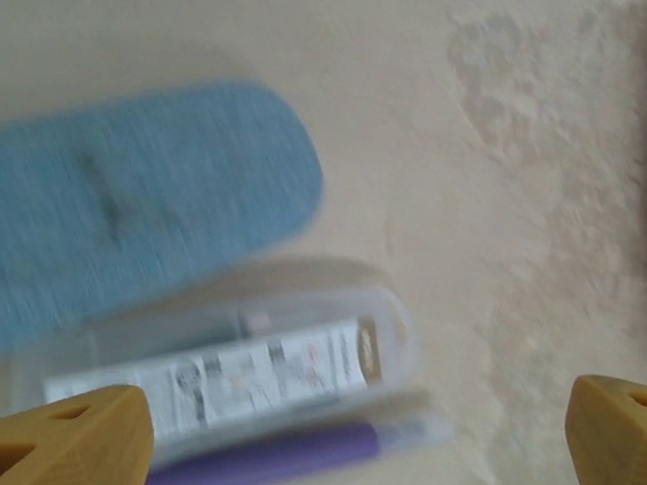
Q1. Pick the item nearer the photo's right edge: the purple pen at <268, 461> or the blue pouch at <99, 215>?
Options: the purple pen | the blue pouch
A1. the purple pen

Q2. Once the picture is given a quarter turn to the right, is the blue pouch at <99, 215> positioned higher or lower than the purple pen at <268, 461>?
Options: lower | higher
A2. higher

